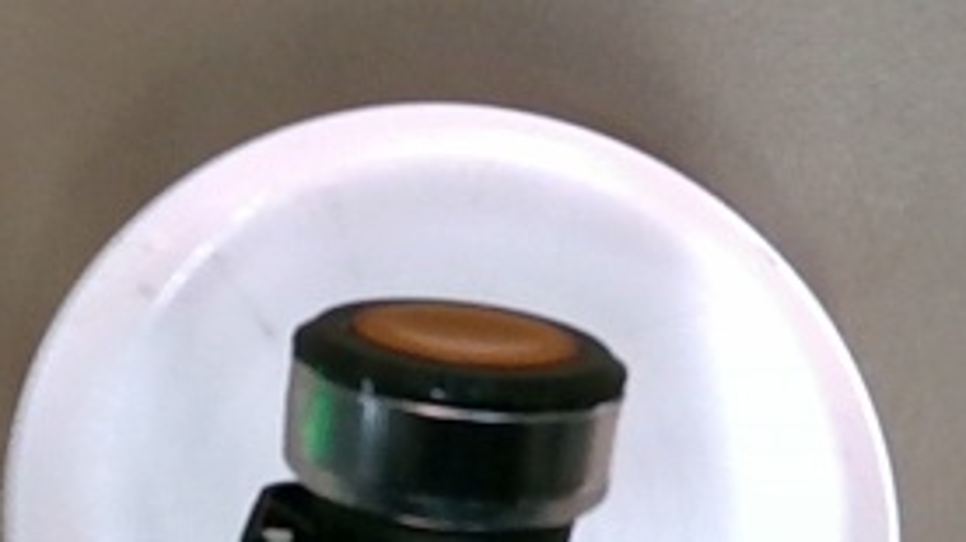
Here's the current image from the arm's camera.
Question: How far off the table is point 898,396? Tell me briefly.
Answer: It's 0.0 centimeters up.

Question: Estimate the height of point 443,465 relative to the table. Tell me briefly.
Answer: Its height is 15.0 centimeters.

